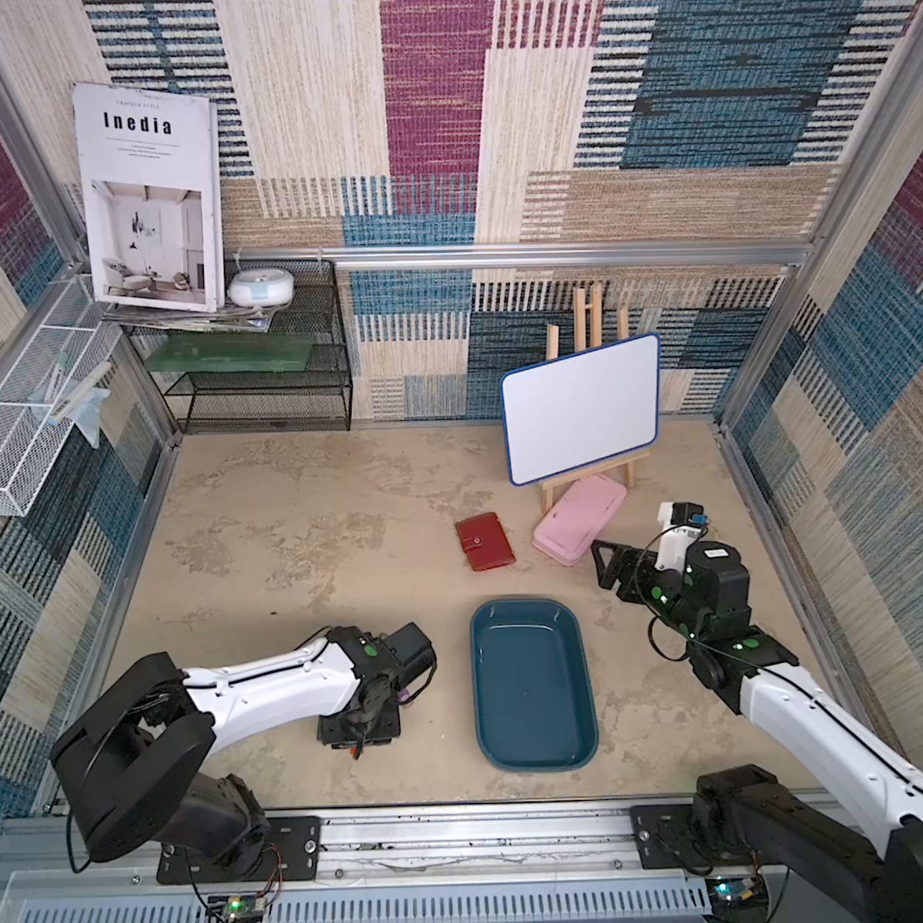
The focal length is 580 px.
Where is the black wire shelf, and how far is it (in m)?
(315, 399), 1.216 m
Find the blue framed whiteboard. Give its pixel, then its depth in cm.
(593, 408), 95.4 cm
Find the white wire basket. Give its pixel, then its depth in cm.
(0, 466), 71.8 cm
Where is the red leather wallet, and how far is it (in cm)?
(488, 544), 103.1 cm
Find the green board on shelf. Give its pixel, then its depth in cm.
(176, 351), 101.8 cm
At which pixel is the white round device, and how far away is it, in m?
(248, 288), 0.869 m
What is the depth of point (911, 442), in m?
0.800
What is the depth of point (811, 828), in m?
0.561
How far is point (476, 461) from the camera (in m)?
1.172
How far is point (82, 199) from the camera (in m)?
0.792
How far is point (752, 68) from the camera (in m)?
0.773
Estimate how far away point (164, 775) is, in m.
0.420
